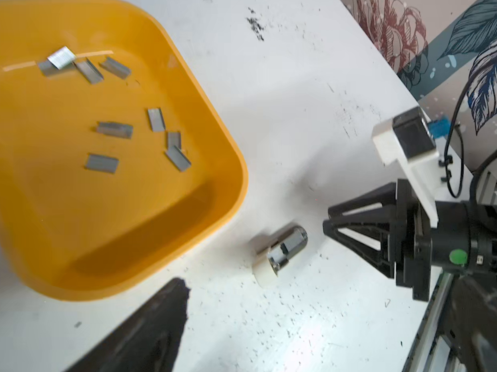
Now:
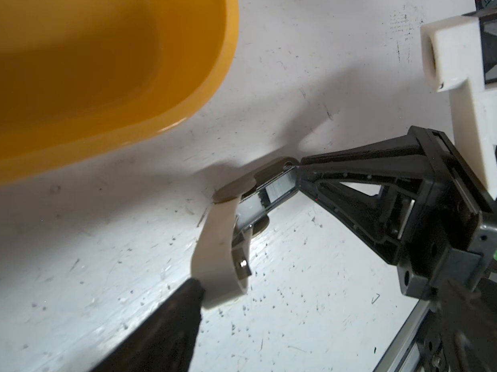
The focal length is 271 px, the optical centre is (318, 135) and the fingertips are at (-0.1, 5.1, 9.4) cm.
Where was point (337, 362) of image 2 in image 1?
[371, 354]
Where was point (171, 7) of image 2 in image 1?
[216, 169]
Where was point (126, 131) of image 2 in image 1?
[205, 232]
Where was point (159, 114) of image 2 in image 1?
[219, 220]
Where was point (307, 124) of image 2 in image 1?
[301, 199]
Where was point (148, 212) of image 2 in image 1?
[226, 271]
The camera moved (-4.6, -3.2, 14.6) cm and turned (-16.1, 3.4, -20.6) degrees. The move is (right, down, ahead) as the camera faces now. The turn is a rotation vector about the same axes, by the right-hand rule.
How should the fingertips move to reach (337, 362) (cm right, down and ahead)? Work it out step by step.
In image 1: (371, 354)
Lens distortion: small
Corrected for the turn = (371, 354) rotated by (16.1, -3.4, 20.6) degrees = (293, 251)
Disparity in y = 251 - 362 = -111 px
Pixels from centre = 251 - 135 = 116 px
Depth = (focal length * move down - pixels from centre * move ahead) / disparity = (271 * (-3.2) - 116 * 14.6) / (-111) = (-867.2 - 1693.6) / (-111) = -2560.8 / (-111) = 23.1 cm
Right of the camera: about 1.6 cm
Down from the camera: about 18.2 cm
From the fingertips = (right, down, depth) - fingertips = (1.6, 18.2, 23.1) - (-0.1, 5.1, 9.4) = (1.7, 13.1, 13.7) cm
Would the fingertips close on that exact spot? no
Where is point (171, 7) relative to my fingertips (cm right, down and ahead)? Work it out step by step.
In image 1: (216, 169)
Lens distortion: small, but non-square pixels can throw off triangulation
Estimated depth: about 13.8 cm
Right of the camera: about -7.5 cm
Down from the camera: about -6.1 cm
From the fingertips = (right, down, depth) - fingertips = (-7.5, -6.1, 13.8) - (-0.1, 5.1, 9.4) = (-7.4, -11.2, 4.4) cm
Would the fingertips close on that exact spot? no
